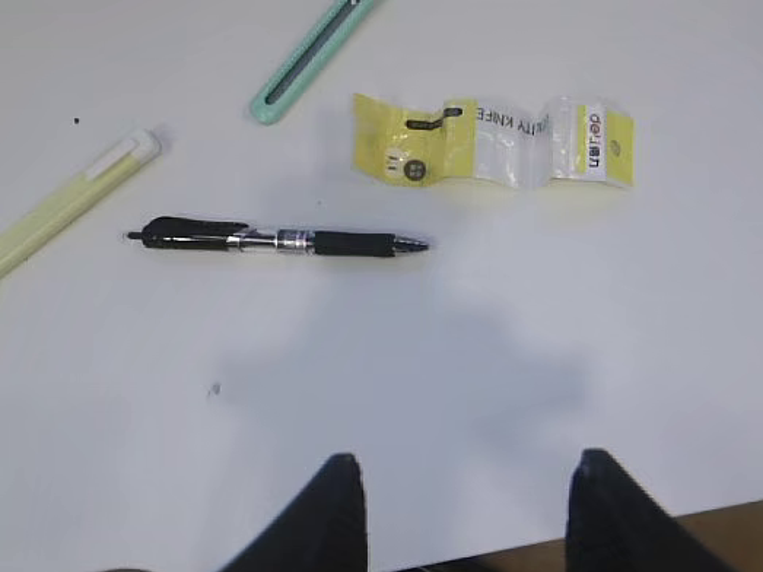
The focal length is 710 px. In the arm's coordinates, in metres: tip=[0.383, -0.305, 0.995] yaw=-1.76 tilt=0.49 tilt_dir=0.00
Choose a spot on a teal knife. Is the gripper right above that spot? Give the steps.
Teal knife: pixel (339, 22)
Where the gripper would land: (499, 400)
Error right in the image ≈ -0.078 m
Error up in the image ≈ 0.187 m
Image right, in the arm's axes = (cos(yaw), sin(yaw)) = (cos(-1.76), sin(-1.76)) = (-0.188, -0.982)
Image up, in the arm's axes = (-sin(yaw), cos(yaw)) = (0.982, -0.188)
Move = error right × image right + error up × image up = -0.078 × (-0.188, -0.982) + 0.187 × (0.982, -0.188) = (0.198, 0.041) m
Goal = tip + move = (0.383, -0.305) + (0.198, 0.041) = (0.581, -0.264) m
Distance to move = √(0.198² + 0.041²) = 0.202 m
Lined up (within 0.02 m)? 0.202 ≥ 0.02, so no
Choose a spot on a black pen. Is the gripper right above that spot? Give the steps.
Black pen: pixel (167, 232)
Where the gripper would land: (499, 400)
Error right in the image ≈ -0.159 m
Error up in the image ≈ 0.081 m
Image right, in the arm's axes = (cos(yaw), sin(yaw)) = (cos(-1.76), sin(-1.76)) = (-0.188, -0.982)
Image up, in the arm's axes = (-sin(yaw), cos(yaw)) = (0.982, -0.188)
Move = error right × image right + error up × image up = -0.159 × (-0.188, -0.982) + 0.081 × (0.982, -0.188) = (0.109, 0.141) m
Goal = tip + move = (0.383, -0.305) + (0.109, 0.141) = (0.492, -0.164) m
Distance to move = √(0.109² + 0.141²) = 0.178 m
Lined up (within 0.02 m)? 0.178 ≥ 0.02, so no
